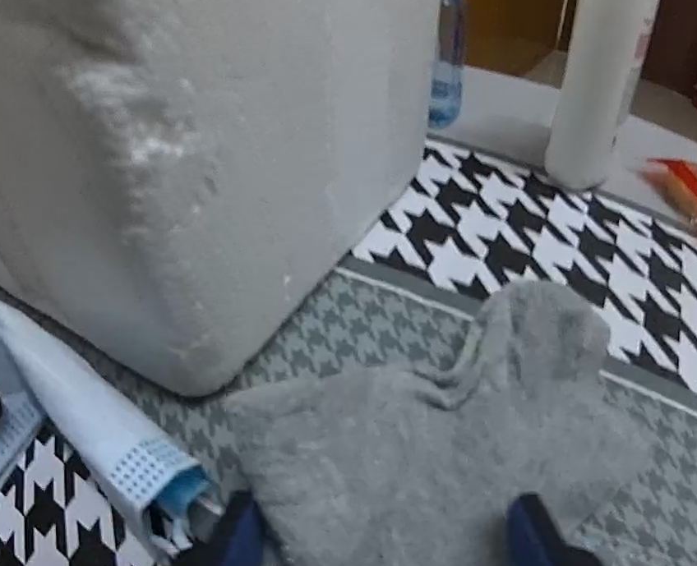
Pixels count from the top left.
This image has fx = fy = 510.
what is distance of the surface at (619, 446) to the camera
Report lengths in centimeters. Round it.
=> ~13 centimeters
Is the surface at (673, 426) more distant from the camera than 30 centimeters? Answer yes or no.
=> no
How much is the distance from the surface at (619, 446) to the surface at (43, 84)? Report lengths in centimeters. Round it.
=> ~18 centimeters
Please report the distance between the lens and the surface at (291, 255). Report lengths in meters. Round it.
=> ~0.17 meters
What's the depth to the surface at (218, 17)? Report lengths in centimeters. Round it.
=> ~10 centimeters
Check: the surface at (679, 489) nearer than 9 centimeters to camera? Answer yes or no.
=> no
